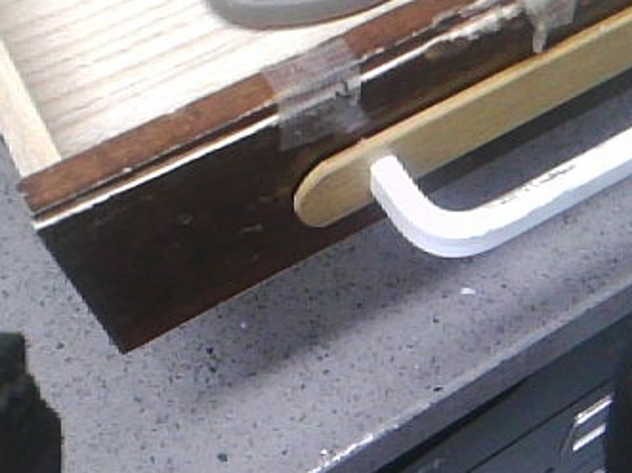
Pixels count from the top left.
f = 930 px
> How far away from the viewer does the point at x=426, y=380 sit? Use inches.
14.1 in
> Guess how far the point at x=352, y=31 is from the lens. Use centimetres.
20.3 cm
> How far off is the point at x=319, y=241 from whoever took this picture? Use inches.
10.0 in
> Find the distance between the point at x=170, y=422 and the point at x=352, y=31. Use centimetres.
20.5 cm
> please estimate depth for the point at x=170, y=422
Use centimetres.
36.0 cm
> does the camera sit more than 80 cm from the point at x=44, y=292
no
